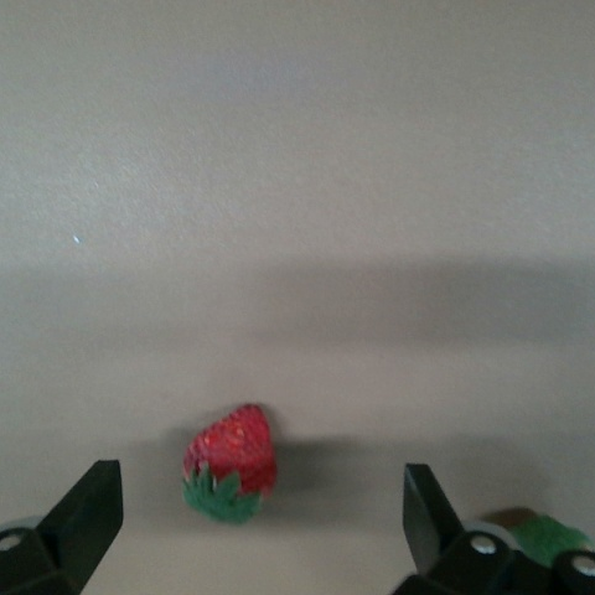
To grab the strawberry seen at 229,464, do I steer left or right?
Left.
